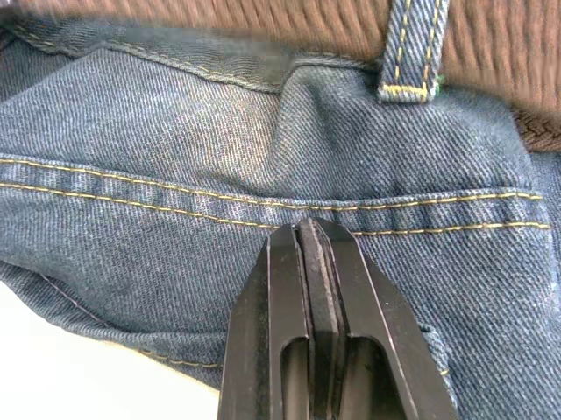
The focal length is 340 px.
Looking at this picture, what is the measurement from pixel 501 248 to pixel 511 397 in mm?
34

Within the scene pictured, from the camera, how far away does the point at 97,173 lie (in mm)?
102

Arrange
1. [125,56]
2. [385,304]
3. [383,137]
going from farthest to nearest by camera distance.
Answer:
[125,56], [383,137], [385,304]

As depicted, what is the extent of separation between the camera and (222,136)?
0.354 feet

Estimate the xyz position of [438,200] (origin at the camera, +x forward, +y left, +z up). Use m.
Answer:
(0.087, -0.041, 0.001)

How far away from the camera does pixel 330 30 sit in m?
0.091

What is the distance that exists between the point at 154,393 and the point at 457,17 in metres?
0.125

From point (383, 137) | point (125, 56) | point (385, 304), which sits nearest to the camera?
point (385, 304)

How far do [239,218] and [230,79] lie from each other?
48 millimetres

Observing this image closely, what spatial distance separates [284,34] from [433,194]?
62 millimetres

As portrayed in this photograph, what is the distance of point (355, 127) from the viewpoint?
93 mm

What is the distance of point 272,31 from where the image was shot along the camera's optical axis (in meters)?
0.101

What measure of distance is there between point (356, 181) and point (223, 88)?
55mm

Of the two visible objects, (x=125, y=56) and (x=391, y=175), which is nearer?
(x=391, y=175)

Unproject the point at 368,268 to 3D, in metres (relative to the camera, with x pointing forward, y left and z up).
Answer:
(0.072, -0.019, -0.013)

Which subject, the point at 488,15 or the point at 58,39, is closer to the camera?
the point at 488,15

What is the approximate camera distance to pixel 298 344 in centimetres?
5.8

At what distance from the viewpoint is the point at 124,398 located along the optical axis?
3.71 inches

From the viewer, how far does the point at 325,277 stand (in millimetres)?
69

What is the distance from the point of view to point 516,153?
0.089 meters

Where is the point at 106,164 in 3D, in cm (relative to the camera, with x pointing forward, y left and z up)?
(10.3, 5.1, 1.2)

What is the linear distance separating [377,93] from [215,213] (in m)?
0.056
